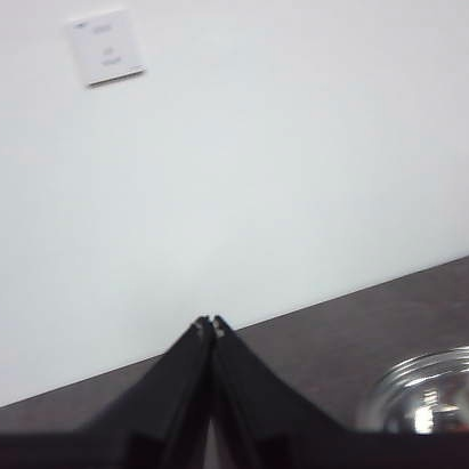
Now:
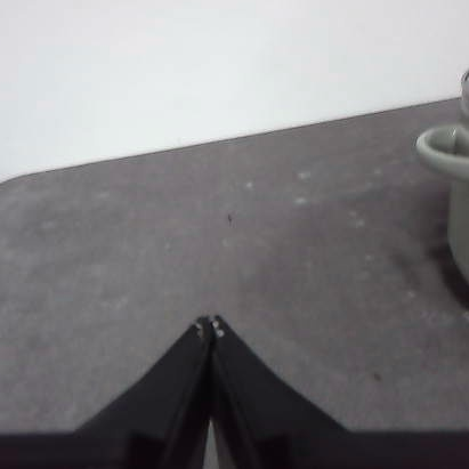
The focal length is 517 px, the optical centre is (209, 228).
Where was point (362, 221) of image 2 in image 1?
out of view
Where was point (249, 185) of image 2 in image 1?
hidden
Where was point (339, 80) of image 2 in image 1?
[253, 290]
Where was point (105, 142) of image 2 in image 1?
[59, 373]
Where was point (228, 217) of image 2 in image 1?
out of view
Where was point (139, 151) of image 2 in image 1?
[91, 374]
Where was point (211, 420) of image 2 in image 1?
on the gripper
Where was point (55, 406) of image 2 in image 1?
out of view
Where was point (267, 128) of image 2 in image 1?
hidden
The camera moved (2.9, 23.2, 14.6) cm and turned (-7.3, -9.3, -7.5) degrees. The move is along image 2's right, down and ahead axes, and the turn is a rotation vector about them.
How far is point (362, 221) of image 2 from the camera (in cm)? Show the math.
Match in image 1: out of view, so can't triangulate
Depth ≈ 48.1 cm
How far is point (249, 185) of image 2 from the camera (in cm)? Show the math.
Match in image 1: hidden, so can't triangulate
Depth ≈ 60.5 cm
